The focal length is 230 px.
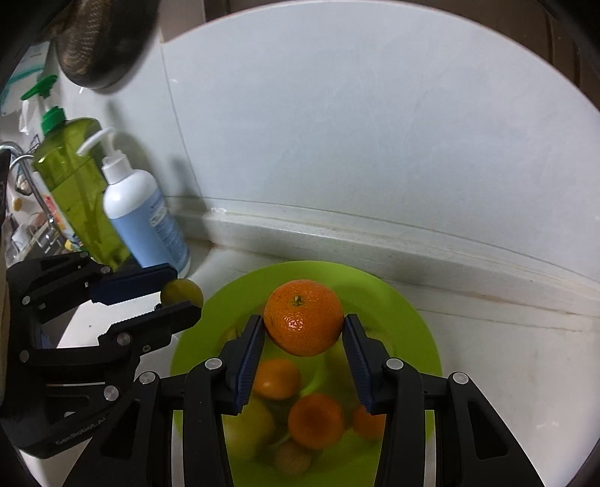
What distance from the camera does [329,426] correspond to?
0.112 metres

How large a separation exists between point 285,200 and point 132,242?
157mm

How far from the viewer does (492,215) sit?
5.87 inches

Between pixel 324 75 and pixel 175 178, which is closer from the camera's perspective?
pixel 324 75

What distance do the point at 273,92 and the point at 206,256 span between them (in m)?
0.202

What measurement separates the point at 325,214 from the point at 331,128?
8.4 cm

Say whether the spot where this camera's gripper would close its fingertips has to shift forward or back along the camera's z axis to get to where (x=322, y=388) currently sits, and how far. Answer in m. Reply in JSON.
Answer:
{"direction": "forward", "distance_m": 0.029}

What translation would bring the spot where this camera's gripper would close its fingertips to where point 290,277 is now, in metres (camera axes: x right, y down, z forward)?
(-0.013, -0.018, 0.087)

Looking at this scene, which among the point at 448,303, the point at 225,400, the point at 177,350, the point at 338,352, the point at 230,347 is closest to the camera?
the point at 225,400

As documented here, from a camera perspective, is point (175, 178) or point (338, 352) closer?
point (338, 352)

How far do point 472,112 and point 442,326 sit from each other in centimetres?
18.7

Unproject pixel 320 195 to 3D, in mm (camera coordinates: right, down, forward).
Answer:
(15, -55, 200)

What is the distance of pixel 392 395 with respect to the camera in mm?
64

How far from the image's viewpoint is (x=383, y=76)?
0.358 ft

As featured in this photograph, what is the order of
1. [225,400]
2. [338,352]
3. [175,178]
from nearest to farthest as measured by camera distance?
[225,400] → [338,352] → [175,178]

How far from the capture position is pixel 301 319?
10.3 cm

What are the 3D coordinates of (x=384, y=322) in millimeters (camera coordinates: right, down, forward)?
(70, 55, 183)

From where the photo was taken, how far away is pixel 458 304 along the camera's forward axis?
200mm

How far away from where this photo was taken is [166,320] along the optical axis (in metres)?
0.099

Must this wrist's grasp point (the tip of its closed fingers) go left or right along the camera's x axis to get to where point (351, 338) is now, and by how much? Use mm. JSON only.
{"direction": "right", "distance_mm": 20}

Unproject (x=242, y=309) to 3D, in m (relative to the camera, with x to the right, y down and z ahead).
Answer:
(-0.054, 0.046, 0.200)

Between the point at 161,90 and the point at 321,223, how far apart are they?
0.213m

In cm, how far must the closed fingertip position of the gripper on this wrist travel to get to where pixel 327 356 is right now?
4.2

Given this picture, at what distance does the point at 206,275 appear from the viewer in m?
0.248

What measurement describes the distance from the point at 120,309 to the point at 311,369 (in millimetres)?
240

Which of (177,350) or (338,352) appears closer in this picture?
(338,352)

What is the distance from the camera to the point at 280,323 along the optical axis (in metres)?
0.106
